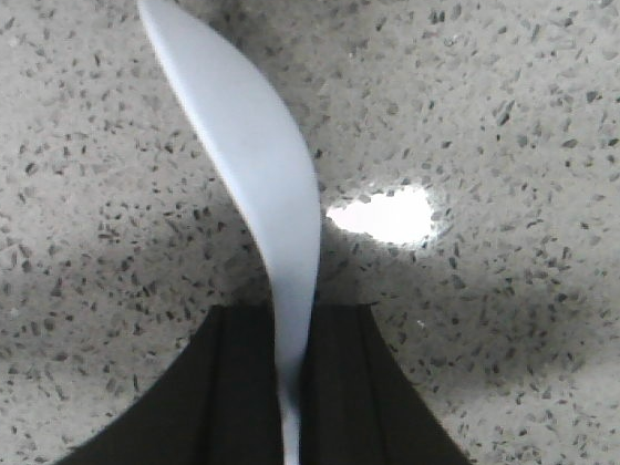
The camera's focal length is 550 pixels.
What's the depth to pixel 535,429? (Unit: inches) 5.5 inches
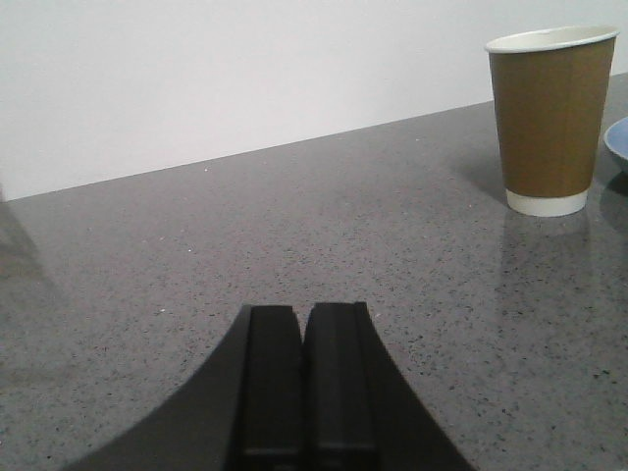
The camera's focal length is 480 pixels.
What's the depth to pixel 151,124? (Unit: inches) 27.5 inches
